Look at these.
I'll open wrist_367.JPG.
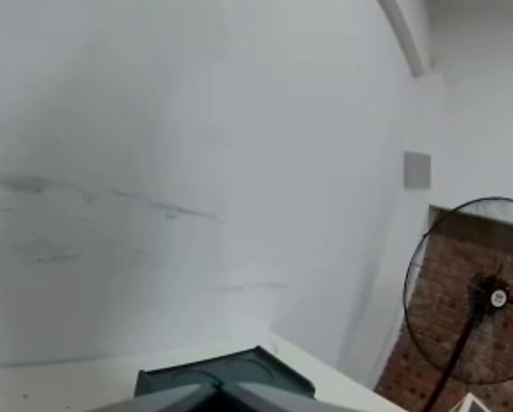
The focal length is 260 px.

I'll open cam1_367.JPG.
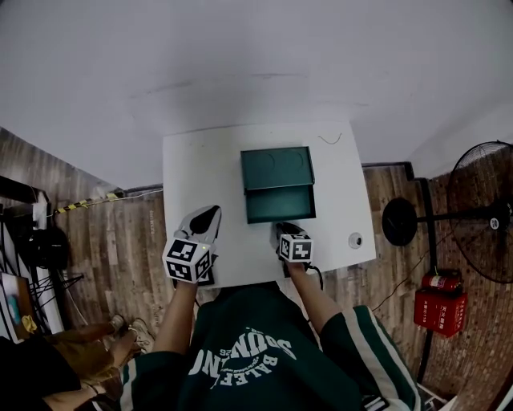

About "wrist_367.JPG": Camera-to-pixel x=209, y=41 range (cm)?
Approximately 46 centimeters

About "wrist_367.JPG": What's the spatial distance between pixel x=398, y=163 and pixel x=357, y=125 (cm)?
Approximately 56 centimeters

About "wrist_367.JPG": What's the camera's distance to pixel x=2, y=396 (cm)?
Approximately 19 centimeters

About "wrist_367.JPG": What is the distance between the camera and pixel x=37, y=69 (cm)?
Approximately 27 centimeters

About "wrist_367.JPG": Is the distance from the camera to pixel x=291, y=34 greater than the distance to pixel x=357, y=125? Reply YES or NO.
NO

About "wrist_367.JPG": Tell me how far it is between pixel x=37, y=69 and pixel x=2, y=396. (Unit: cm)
Approximately 45 centimeters

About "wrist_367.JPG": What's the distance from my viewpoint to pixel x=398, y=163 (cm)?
Approximately 135 centimeters

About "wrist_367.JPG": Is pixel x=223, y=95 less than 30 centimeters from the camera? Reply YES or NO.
NO

